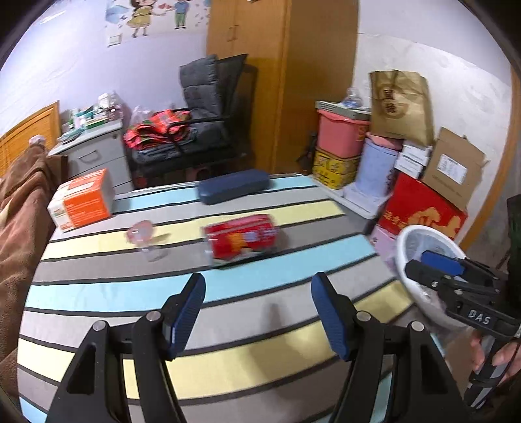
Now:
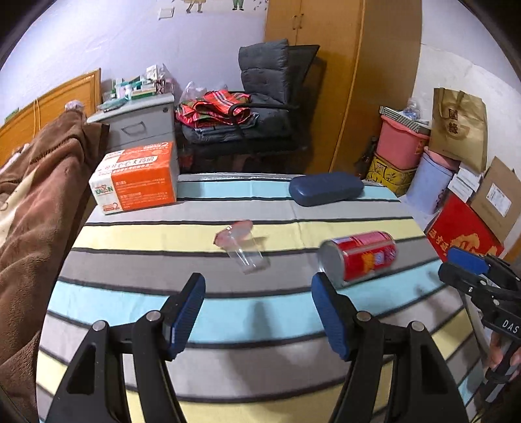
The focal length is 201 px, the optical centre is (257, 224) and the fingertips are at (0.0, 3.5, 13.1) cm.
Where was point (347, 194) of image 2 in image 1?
[251, 188]
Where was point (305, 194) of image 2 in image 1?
[206, 194]
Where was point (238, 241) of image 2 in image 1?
[147, 239]
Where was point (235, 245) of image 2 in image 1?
[144, 242]
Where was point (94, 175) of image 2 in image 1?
[51, 202]
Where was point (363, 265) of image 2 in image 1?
[231, 243]
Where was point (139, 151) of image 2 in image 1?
[82, 179]
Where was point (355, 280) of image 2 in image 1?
[234, 258]
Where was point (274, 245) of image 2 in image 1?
[175, 238]
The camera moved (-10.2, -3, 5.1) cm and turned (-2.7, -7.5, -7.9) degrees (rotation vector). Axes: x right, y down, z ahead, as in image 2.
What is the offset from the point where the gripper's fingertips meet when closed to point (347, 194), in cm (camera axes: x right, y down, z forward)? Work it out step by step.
Match in image 1: (251, 188)
Lens distortion: too large to triangulate
Estimated depth ~ 31.0 cm
Right of the camera ~ 15.0 cm
Down from the camera ~ -4.9 cm
From the fingertips = (right, down, depth) - fingertips = (15.0, -4.9, 31.0) - (0.0, 3.5, 13.1) = (15.0, -8.4, 17.9) cm
If I closed now, would that point be between the fingertips? no
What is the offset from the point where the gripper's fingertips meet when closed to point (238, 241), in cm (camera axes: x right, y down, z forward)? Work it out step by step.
Match in image 1: (147, 239)
Lens distortion: too large to triangulate
Estimated depth ~ 20.7 cm
Right of the camera = (x - centre x) * depth / focal length = (238 - 257) * 20.7 / 201 = -2.0 cm
Down from the camera = (y - centre y) * depth / focal length = (241 - 224) * 20.7 / 201 = 1.8 cm
From the fingertips = (right, down, depth) - fingertips = (-2.0, 1.8, 20.7) - (0.0, 3.5, 13.1) = (-2.0, -1.7, 7.6) cm
If I closed now, would that point be between the fingertips? no
